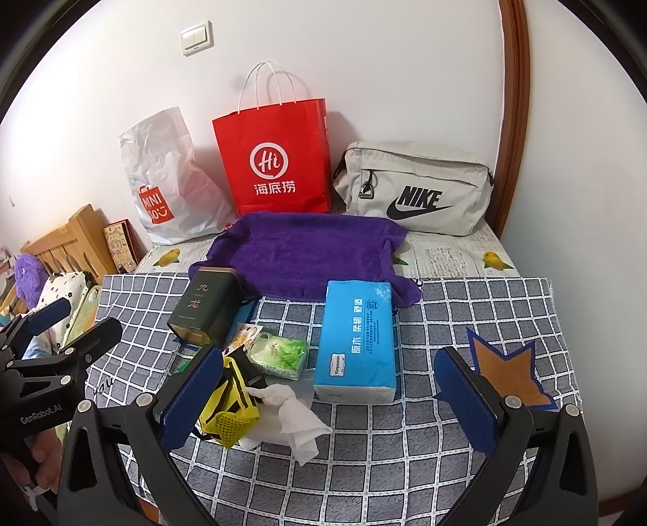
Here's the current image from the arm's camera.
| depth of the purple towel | 19.2 inches |
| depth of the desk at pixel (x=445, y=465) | 7.5 inches |
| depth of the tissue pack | 10.8 inches |
